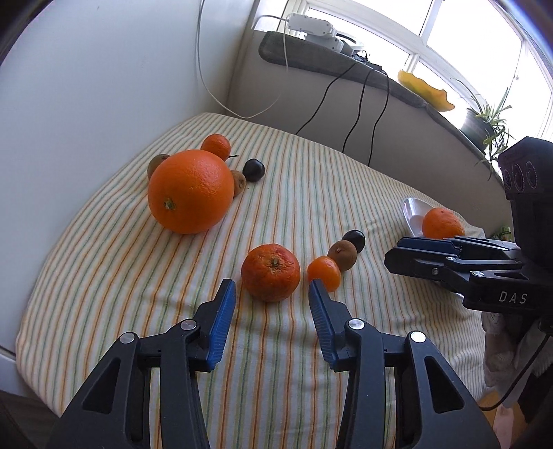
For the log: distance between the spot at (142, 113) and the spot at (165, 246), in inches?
6.9 in
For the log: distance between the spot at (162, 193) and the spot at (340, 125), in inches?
18.3 in
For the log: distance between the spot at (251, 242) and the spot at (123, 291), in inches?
4.3 in
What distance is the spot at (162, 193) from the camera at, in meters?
0.121 m
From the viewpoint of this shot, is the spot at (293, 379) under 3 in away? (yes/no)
no
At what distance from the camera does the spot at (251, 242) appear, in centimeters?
17.6 cm
